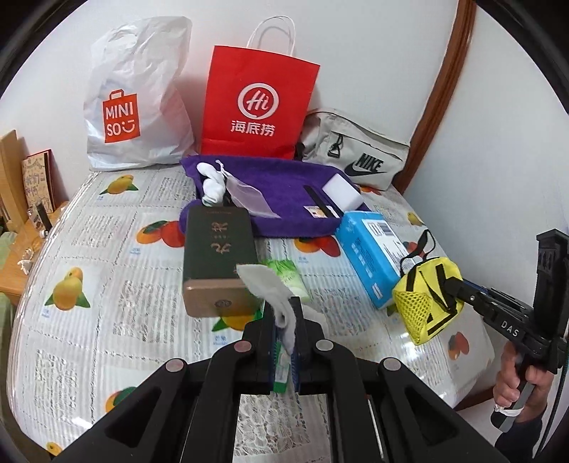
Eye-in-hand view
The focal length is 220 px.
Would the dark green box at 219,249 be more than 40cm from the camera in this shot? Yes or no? no
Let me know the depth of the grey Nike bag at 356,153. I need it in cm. 50cm.
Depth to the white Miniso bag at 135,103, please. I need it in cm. The depth is 25cm.
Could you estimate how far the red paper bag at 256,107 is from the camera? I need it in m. Looks like 0.39m.
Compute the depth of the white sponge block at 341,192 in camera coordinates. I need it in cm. Looks like 42cm.
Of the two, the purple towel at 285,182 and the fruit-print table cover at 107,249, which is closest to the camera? Going with the fruit-print table cover.
